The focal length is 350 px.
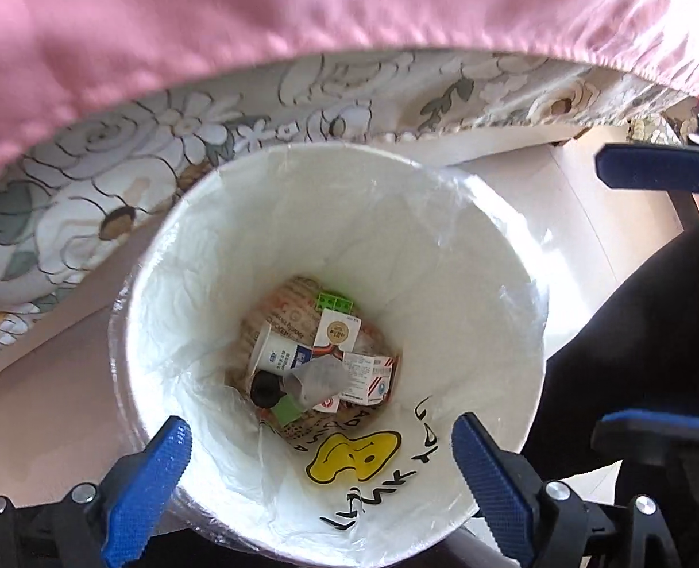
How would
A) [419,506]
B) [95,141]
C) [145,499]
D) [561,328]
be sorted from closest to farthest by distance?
[145,499] → [95,141] → [419,506] → [561,328]

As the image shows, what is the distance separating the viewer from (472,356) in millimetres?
251

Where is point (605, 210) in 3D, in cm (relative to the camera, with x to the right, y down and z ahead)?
(66.9, -21.3, 73.0)

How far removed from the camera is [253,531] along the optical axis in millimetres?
141

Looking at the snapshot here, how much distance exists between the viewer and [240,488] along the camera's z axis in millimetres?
170

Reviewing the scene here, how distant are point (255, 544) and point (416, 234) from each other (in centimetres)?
21.5

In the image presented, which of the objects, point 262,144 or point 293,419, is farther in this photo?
point 293,419

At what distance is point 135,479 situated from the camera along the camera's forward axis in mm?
65

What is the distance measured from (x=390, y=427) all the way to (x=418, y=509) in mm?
136

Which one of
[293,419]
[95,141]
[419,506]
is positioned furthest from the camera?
[293,419]

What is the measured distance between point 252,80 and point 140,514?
0.15m

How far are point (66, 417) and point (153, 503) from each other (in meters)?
0.48

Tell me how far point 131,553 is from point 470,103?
0.28m

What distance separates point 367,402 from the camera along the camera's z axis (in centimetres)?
37.9

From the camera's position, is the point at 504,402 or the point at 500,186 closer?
the point at 504,402

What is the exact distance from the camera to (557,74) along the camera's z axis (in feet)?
0.61

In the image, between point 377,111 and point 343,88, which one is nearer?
point 343,88

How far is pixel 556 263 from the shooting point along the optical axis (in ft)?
2.06

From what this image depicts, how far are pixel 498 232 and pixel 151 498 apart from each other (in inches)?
7.73

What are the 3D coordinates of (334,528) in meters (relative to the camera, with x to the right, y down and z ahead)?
(-0.007, 0.151, 0.181)

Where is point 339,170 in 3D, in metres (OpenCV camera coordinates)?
(-0.006, -0.075, 0.222)

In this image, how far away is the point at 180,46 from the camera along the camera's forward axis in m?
0.07

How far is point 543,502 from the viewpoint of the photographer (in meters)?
0.06
